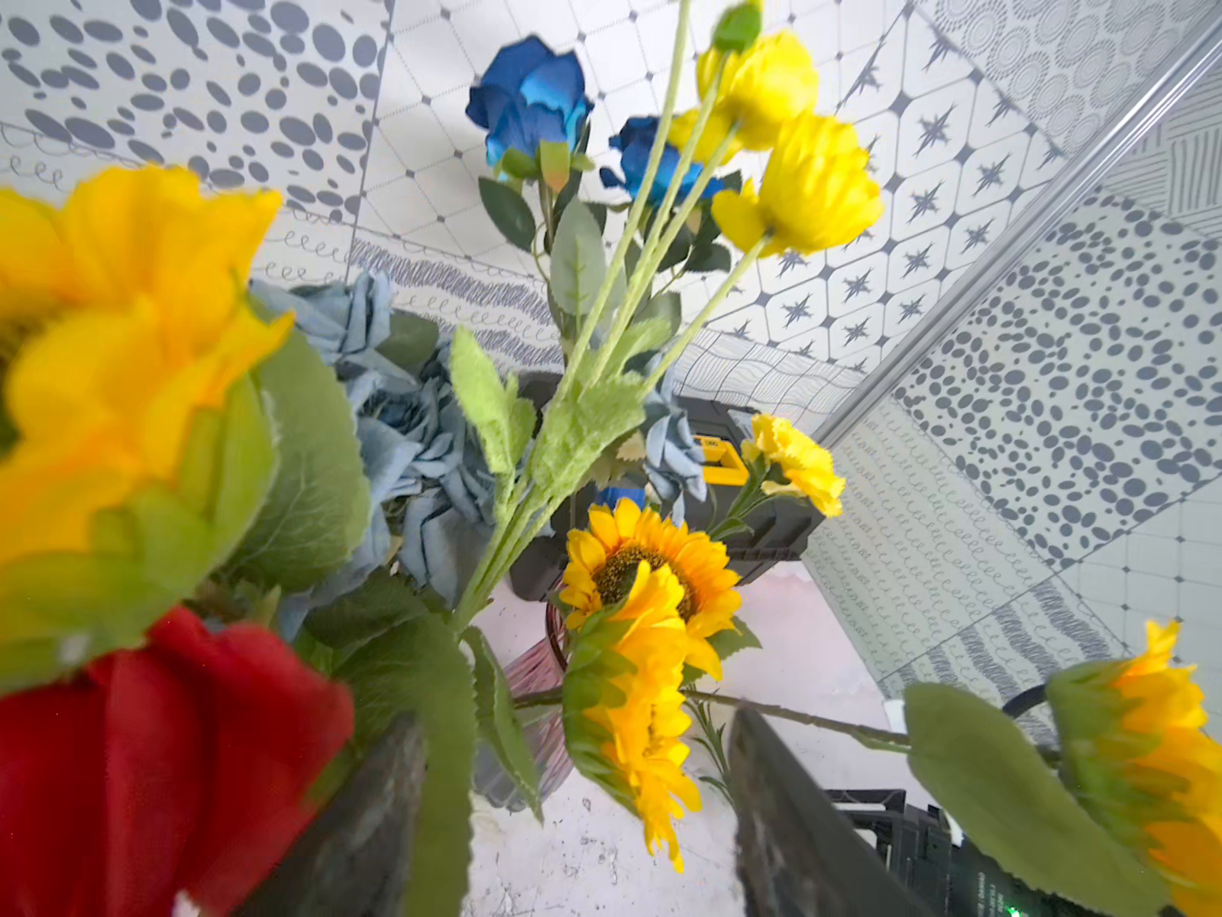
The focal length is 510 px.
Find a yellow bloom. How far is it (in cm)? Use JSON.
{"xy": [818, 202], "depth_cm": 17.8}
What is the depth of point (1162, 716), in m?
0.16
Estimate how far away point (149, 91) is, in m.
0.36
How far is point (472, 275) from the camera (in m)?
0.52
